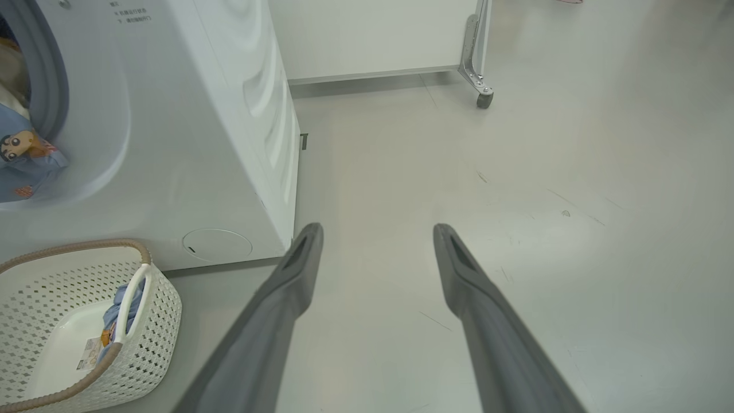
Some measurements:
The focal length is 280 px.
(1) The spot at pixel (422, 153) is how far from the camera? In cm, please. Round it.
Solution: 75 cm
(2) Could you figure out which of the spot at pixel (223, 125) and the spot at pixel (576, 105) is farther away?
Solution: The spot at pixel (576, 105)
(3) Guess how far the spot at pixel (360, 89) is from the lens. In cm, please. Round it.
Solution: 100 cm
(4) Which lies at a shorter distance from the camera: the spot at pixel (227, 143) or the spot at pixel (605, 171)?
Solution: The spot at pixel (227, 143)
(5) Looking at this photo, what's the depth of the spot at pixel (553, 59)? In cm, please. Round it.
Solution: 110 cm
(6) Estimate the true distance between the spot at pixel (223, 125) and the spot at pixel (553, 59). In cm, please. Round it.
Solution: 132 cm
